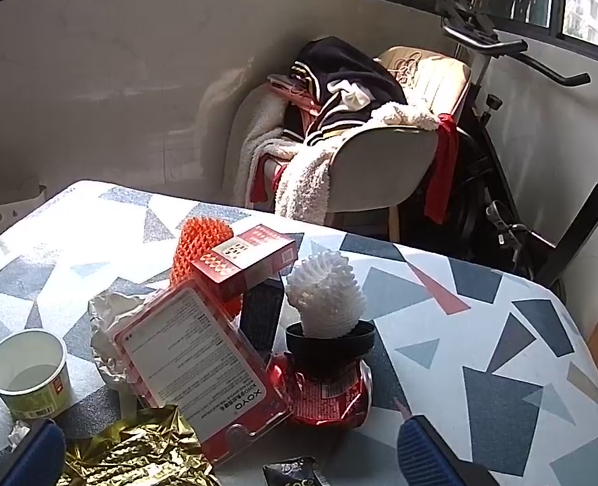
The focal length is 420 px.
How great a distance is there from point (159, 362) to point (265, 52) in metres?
1.225

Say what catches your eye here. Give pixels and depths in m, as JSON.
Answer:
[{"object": "crushed red can", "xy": [327, 395], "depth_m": 0.351}, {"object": "red-edged plastic package", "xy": [196, 375], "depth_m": 0.336}, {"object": "crumpled paper wad", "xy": [112, 327], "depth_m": 0.367}]

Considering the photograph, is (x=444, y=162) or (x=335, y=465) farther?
(x=444, y=162)

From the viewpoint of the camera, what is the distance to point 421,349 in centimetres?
46.8

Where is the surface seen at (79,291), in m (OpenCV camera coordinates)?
(-0.281, 0.056, 0.478)

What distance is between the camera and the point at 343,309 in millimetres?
366

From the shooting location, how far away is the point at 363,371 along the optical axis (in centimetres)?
34.9

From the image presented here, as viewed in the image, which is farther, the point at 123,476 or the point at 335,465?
the point at 335,465

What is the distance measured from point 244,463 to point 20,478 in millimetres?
276

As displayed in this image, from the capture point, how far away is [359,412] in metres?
0.326

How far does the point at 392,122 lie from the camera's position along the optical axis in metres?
1.016

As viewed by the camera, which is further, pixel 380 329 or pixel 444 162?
pixel 444 162

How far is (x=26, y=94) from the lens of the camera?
103.7 centimetres

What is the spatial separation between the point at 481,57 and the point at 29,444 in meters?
1.439

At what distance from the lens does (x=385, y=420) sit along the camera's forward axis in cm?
37.0

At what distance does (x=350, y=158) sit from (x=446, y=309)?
1.692 feet

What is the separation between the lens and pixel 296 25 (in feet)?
4.253

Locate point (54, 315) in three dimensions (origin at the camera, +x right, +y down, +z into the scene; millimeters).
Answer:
(-294, 80, 433)
